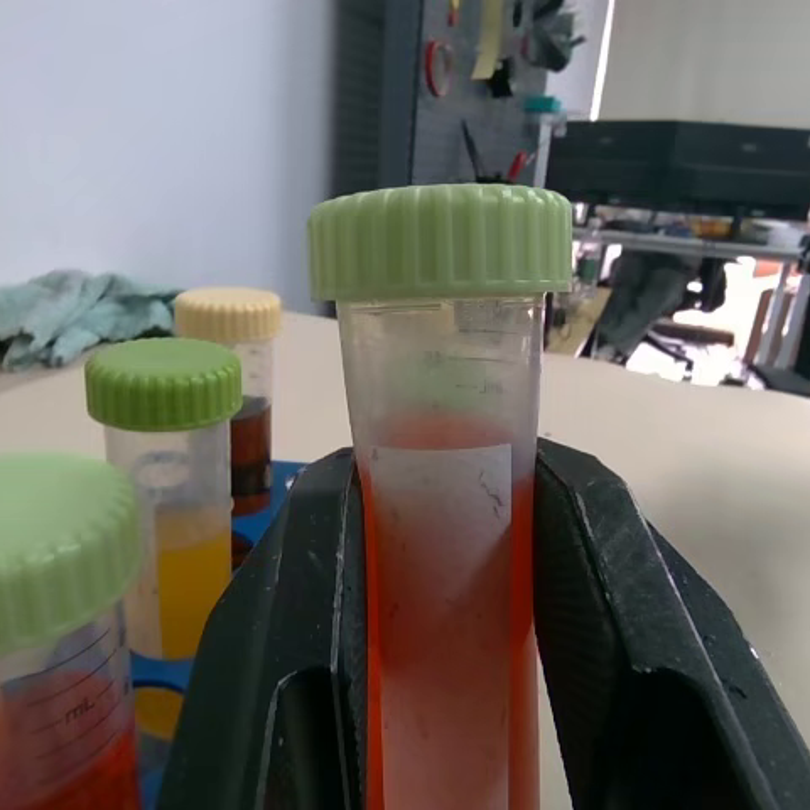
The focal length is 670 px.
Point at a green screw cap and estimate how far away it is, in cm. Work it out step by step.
Pixel: (159, 383)
Edge pixels: (86, 384), (240, 384)
Size in the image = 240 − 86 = 154 px
True size ≈ 3.3 cm
Depth = focal length × true size / size in the image = 670 × 3.3 / 154 = 14.4 cm
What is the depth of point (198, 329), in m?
0.207
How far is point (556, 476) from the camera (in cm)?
8.2
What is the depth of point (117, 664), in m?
0.099
